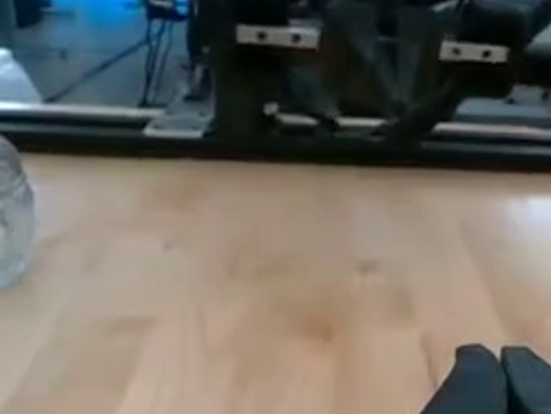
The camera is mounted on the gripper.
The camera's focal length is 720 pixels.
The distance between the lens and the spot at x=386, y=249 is 49.2 centimetres.
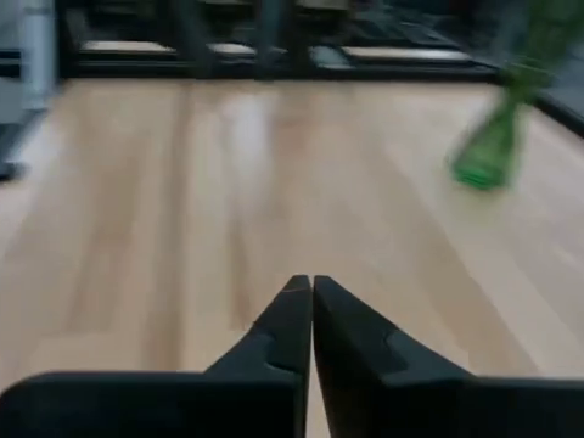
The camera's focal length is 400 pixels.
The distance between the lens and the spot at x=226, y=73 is 61.9 centimetres.
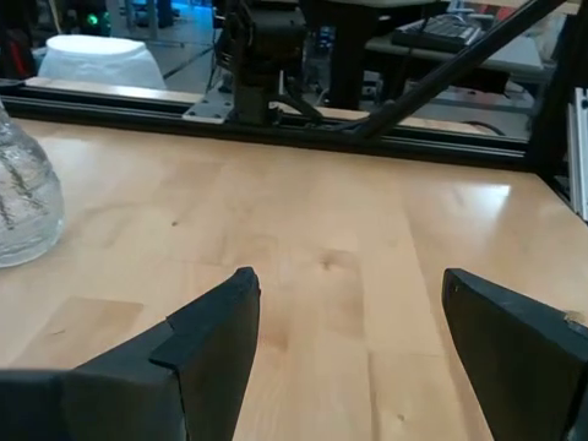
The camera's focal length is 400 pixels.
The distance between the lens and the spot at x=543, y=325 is 6.8 centimetres.
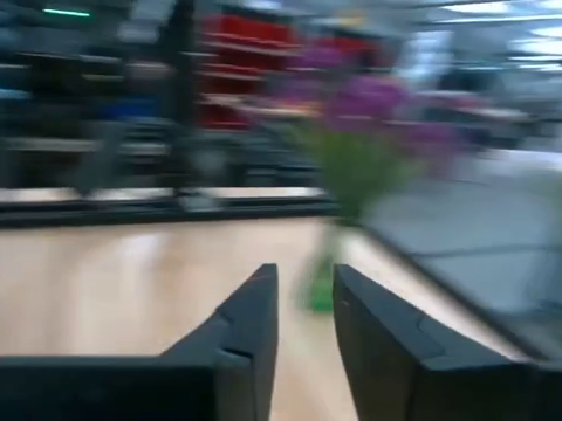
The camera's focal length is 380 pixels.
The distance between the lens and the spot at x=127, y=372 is 3.4 centimetres.
